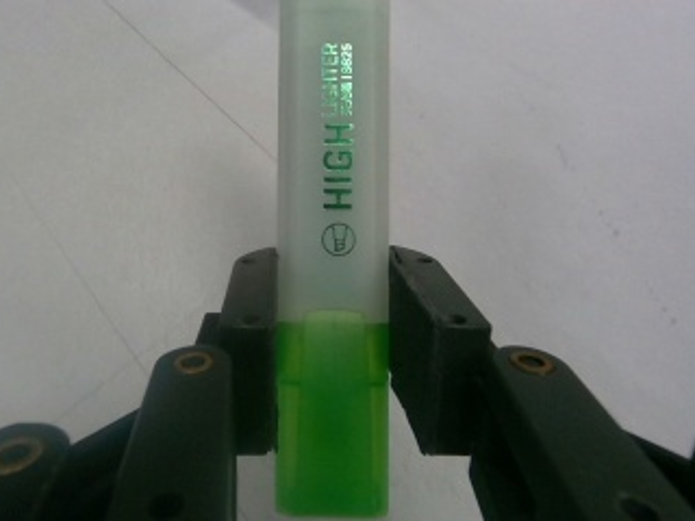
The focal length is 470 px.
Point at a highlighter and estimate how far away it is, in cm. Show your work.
Pixel: (333, 40)
Edge pixels: (281, 258), (387, 258)
Size in pixels = 387 - 281 = 106 px
Physical size: about 1.9 cm
Distance from the camera = focal length * physical size / size in pixels = 470 * 1.9 / 106 = 8.4 cm
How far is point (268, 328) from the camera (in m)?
0.072
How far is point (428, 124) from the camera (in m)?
0.202
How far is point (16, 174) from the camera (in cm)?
21.2
